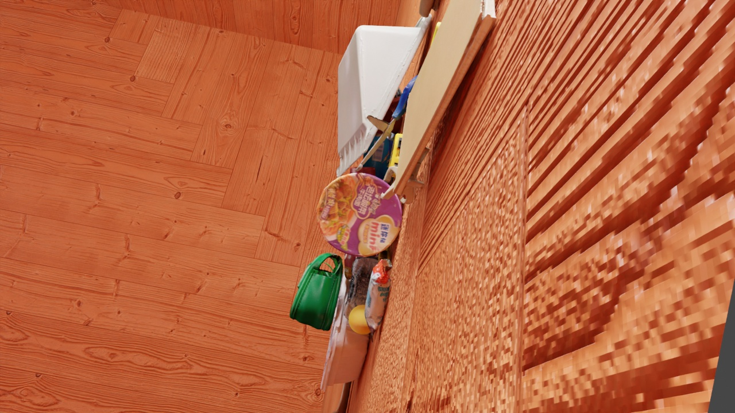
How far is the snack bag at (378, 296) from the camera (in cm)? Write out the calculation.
Edges: (385, 258), (371, 334)
Physical size ≈ 9.8 cm
Size in pixels = √((385 - 371)² + (334 - 258)²) = 77 px
Focal length ≈ 530 px
Depth = focal length × physical size / size in pixels = 530 × 9.8 / 77 = 67.5 cm
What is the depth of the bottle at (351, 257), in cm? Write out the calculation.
Edges: (368, 167), (346, 277)
Physical size ≈ 17.5 cm
Size in pixels = √((368 - 346)² + (277 - 167)²) = 112 px
Depth = focal length × physical size / size in pixels = 530 × 17.5 / 112 = 82.8 cm
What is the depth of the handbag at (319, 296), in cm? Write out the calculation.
Edges: (331, 253), (308, 325)
Physical size ≈ 12.0 cm
Size in pixels = √((331 - 308)² + (325 - 253)²) = 76 px
Depth = focal length × physical size / size in pixels = 530 × 12.0 / 76 = 83.7 cm
